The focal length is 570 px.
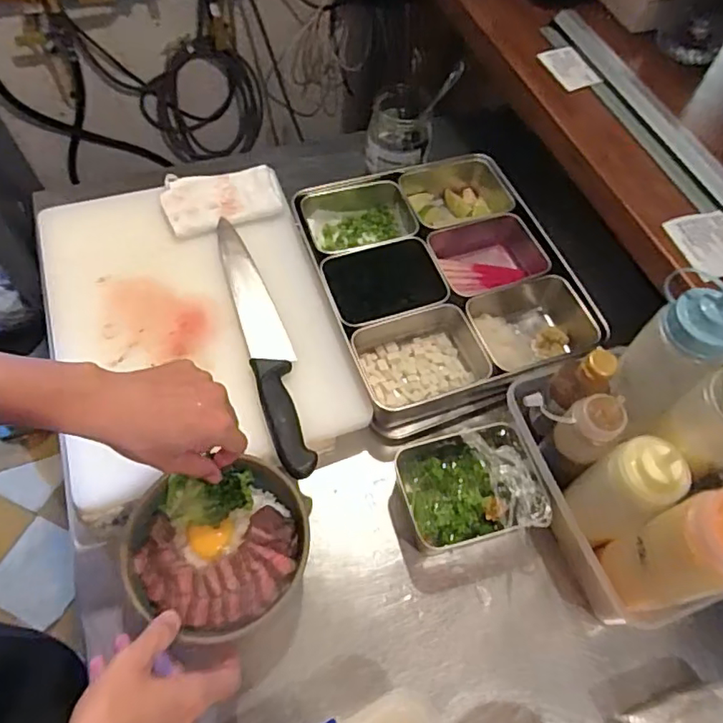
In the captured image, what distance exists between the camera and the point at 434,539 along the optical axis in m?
0.554

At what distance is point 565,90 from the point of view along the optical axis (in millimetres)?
723

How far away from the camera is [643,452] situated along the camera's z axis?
46.7cm

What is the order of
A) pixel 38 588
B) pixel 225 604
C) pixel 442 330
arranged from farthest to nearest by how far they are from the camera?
pixel 38 588 > pixel 442 330 > pixel 225 604

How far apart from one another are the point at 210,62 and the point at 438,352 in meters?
0.945

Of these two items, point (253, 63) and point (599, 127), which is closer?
point (599, 127)

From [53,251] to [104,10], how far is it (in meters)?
0.667

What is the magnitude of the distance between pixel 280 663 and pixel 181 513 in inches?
6.42

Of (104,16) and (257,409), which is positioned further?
(104,16)

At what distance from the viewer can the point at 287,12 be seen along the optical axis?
119.5 cm

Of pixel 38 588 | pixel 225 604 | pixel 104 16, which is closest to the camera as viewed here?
pixel 225 604

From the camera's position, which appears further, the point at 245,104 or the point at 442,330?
the point at 245,104

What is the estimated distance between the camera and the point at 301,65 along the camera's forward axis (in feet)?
4.314

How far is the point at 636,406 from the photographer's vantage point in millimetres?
525

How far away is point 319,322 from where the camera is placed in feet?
2.164

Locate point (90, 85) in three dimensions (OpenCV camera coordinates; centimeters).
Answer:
(-56.8, -57.8, 119.4)

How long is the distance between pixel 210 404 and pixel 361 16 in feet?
3.575

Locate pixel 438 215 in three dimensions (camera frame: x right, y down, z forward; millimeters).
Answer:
(110, -209, 812)

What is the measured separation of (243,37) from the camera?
47.63 inches

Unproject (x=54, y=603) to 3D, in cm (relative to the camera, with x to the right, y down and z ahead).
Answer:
(-73.6, 57.8, 136.3)

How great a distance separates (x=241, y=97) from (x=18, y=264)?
0.626 metres

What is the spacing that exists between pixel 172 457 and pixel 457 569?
1.002 ft

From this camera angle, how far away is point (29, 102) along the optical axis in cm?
116.3
